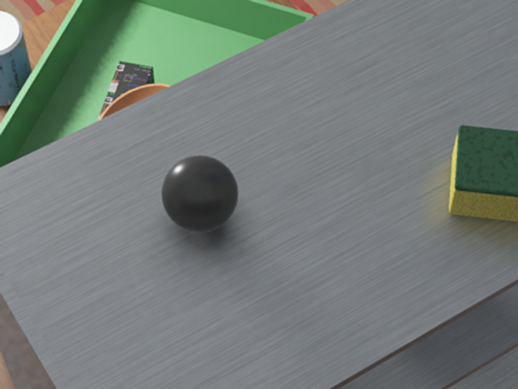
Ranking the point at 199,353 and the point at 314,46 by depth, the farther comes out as the point at 314,46.
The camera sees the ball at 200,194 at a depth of 36.7 inches.
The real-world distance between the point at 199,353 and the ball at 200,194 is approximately 4.5 inches.
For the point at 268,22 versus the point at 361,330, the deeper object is the point at 268,22.
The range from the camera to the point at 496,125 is 40.6 inches.
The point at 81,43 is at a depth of 69.3 inches.
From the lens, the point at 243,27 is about 69.5 inches away.
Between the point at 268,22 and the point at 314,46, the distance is 26.5 inches.
